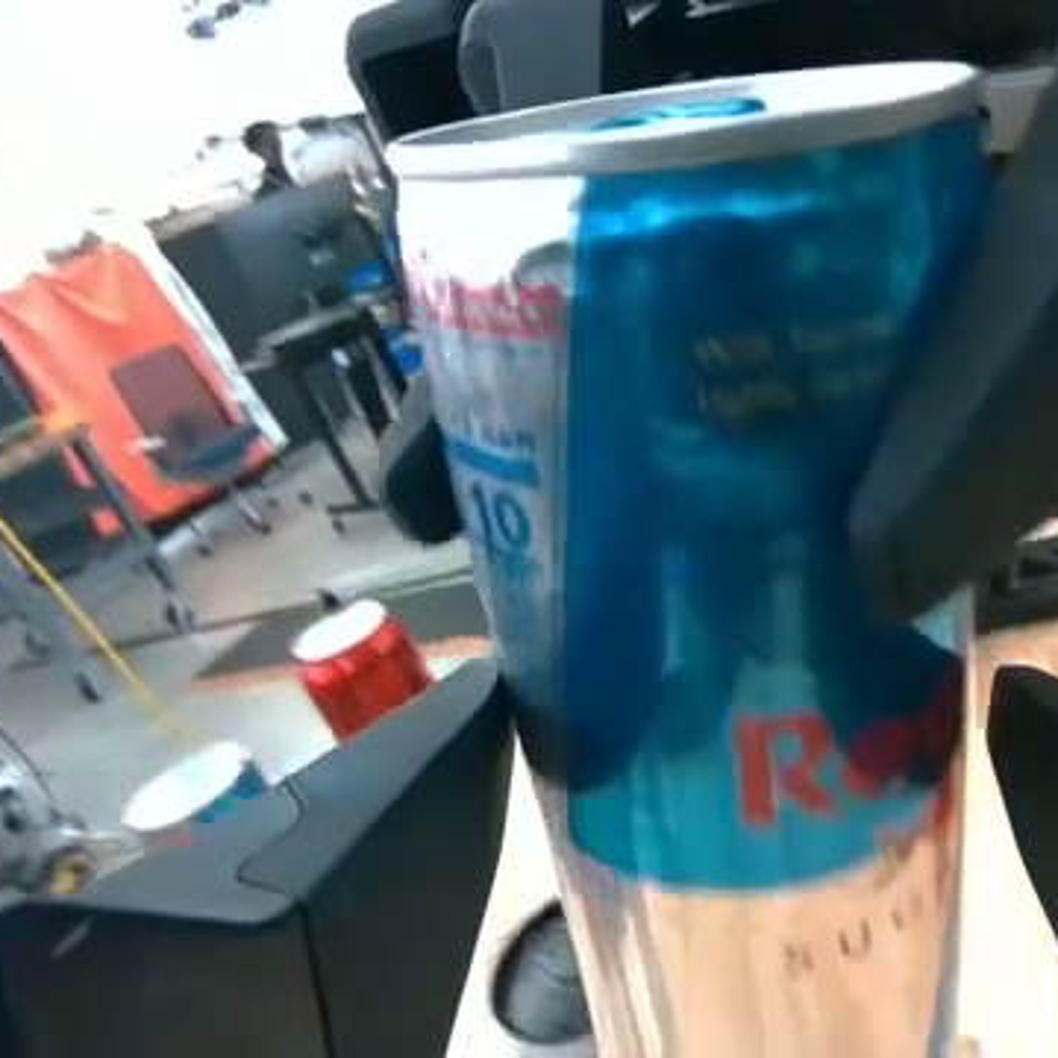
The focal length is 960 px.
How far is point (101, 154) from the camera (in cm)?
477.2
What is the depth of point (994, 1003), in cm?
38.1
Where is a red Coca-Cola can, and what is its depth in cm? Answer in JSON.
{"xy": [362, 671], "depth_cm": 52.9}
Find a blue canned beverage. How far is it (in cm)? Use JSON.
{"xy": [683, 245], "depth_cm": 6.7}
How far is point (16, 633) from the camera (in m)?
4.50
